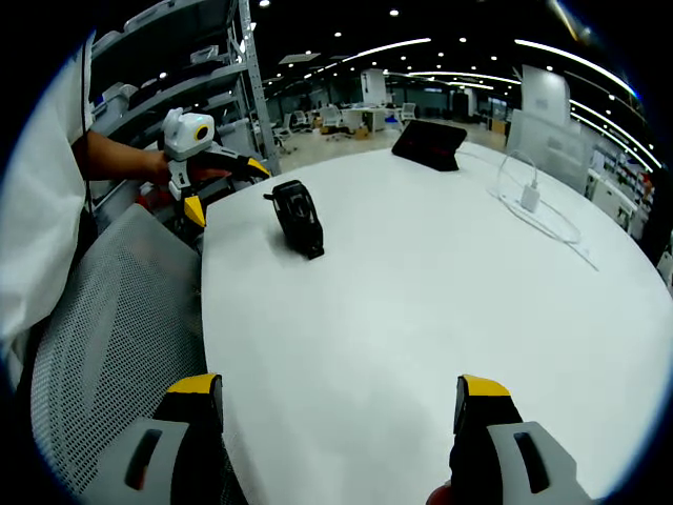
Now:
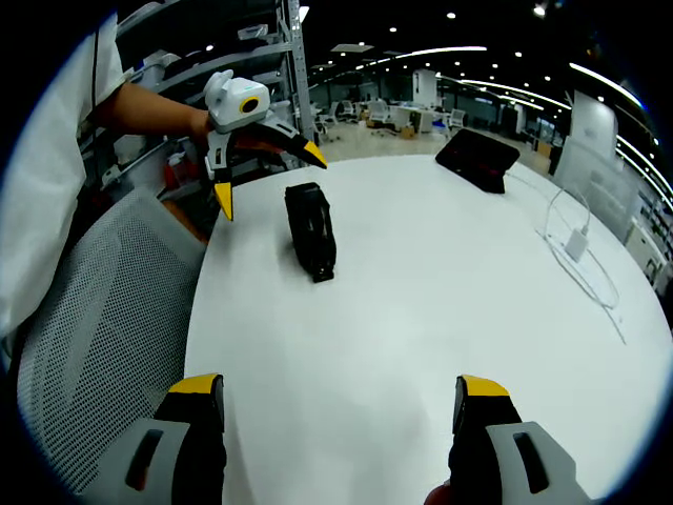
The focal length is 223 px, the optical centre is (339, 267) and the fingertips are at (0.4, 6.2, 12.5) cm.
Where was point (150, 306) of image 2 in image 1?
[161, 310]
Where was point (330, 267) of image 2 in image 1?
[320, 245]
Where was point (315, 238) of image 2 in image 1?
[304, 223]
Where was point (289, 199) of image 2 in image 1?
[277, 196]
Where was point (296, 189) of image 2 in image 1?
[282, 187]
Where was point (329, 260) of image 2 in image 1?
[318, 240]
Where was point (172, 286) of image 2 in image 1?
[177, 292]
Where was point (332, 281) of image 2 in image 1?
[323, 256]
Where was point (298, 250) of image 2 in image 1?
[288, 238]
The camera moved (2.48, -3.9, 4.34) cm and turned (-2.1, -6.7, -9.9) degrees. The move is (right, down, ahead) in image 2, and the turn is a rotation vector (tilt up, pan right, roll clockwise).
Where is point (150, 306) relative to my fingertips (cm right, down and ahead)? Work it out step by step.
In image 1: (161, 310)
Lens distortion: too large to triangulate
Estimated depth ≈ 19.4 cm
Right of the camera ≈ -22.7 cm
Down from the camera ≈ 4.7 cm
Offset = (right, down, depth) - fingertips = (-22.7, 4.7, 19.4) - (0.4, 6.2, 12.5) = (-23.1, -1.5, 6.9) cm
Between the fingers? no
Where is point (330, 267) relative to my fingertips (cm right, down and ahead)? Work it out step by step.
In image 1: (320, 245)
Lens distortion: small
Without the rotation = (320, 245) rotated by (2.1, 6.7, 9.9) degrees = (351, 236)
Disparity in y = 236 - 267 = -31 px
Pixels from centre = 236 - 267 = -31 px
Depth = (focal length · move down - pixels from centre · move ahead) / disparity = (223 · (-3.9) - (-31) · 4.34) / (-31) = (-869.7 - (-134.54)) / (-31) = -735.16 / (-31) = 23.7 cm
Right of the camera = (x - centre x) · depth / focal length = (330 - 339) · 23.7 / 223 = -1.0 cm
Down from the camera = (y - centre y) · depth / focal length = (267 - 267) · 23.7 / 223 = 0.0 cm
Offset = (right, down, depth) - fingertips = (-1.0, 0.0, 23.7) - (0.4, 6.2, 12.5) = (-1.4, -6.2, 11.2) cm
Between the fingers? no
